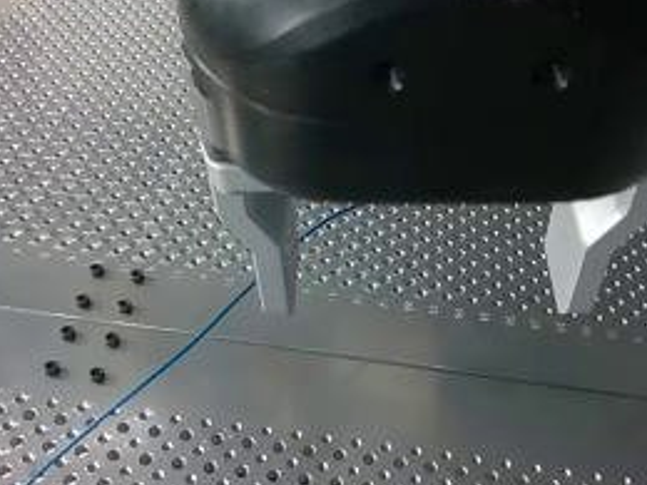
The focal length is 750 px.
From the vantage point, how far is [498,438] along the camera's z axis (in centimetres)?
50.3

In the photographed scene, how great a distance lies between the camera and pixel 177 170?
0.670 meters

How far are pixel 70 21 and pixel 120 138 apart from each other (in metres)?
0.202

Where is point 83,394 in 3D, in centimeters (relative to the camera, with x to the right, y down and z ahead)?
(-15.8, 10.0, 50.6)

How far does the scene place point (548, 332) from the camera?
1.875ft

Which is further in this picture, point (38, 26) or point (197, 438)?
point (38, 26)

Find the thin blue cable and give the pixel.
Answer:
[162,369]

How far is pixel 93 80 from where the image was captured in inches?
29.53

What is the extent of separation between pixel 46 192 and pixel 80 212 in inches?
1.52

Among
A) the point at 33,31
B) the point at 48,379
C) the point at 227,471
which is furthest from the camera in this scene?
the point at 33,31

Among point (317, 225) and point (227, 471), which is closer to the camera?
point (227, 471)

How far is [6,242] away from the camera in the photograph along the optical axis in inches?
23.48

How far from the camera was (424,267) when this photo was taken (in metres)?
0.610

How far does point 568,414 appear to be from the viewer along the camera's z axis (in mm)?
521

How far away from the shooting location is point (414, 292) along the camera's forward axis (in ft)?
1.937

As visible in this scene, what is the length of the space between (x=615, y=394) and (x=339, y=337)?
8.08 inches

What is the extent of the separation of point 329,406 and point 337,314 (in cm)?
8.1

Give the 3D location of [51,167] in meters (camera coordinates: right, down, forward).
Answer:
(-0.230, -0.063, 0.660)
